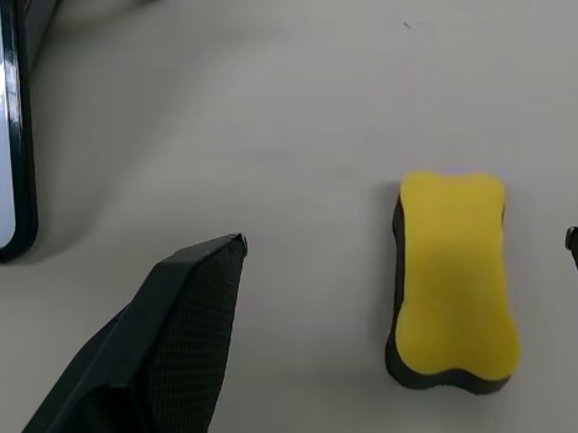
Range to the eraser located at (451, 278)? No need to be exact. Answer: Around 15 cm.
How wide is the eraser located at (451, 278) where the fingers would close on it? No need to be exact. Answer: Around 3 cm.
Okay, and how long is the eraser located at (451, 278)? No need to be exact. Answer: Around 7 cm.
